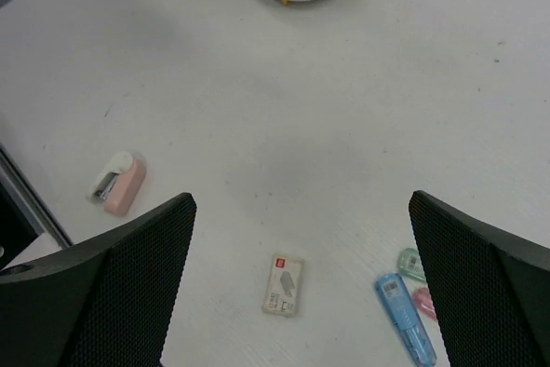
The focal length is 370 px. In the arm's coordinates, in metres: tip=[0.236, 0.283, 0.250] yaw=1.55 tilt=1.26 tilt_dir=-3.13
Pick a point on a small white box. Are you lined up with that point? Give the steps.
Small white box: at (284, 278)
Where the gripper would land if it went straight down: (324, 255)
Gap right in the image ≈ -0.039 m
Gap up in the image ≈ -0.022 m
Image right, in the arm's axes = (cos(yaw), sin(yaw)) = (cos(1.55), sin(1.55)) = (0.021, 1.000)
Image up, in the arm's axes = (-sin(yaw), cos(yaw)) = (-1.000, 0.021)
Move = gap right × image right + gap up × image up = -0.039 × (0.021, 1.000) + (-0.022) × (-1.000, 0.021) = (0.021, -0.039) m
Goal = tip + move = (0.236, 0.283) + (0.021, -0.039) = (0.257, 0.244) m
Distance to move = √(0.021² + (-0.039)²) = 0.044 m
Lined up (within 0.02 m)? 0.044 ≥ 0.02, so no
